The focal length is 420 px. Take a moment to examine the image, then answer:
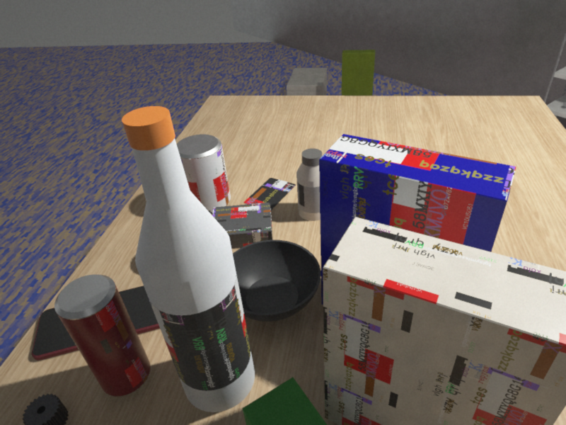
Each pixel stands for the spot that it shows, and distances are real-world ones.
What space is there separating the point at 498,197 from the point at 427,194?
0.177ft

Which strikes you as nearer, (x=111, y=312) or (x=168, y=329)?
(x=168, y=329)

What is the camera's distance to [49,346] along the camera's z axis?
0.49 metres

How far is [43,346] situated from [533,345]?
0.50 meters

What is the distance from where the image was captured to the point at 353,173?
1.265 feet

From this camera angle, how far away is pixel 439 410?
314 mm

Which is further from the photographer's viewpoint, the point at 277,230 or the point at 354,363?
the point at 277,230

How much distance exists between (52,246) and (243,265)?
1.90m

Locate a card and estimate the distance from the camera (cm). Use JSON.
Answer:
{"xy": [270, 193], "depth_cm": 72.2}

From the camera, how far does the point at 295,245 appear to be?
1.795 ft

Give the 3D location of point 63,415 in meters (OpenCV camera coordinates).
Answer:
(-0.219, 0.202, 0.419)

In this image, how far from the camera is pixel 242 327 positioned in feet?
1.27

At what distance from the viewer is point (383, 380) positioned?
1.072ft

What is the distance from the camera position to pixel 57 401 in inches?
16.41

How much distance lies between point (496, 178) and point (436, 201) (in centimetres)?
5.1

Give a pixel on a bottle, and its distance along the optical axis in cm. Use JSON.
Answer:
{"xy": [309, 185], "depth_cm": 61.5}

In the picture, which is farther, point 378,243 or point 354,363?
point 354,363

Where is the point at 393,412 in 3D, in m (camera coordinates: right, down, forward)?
(0.090, 0.164, 0.346)

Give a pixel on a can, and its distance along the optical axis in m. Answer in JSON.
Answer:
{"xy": [205, 170], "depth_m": 0.636}

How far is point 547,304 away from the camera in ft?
0.82
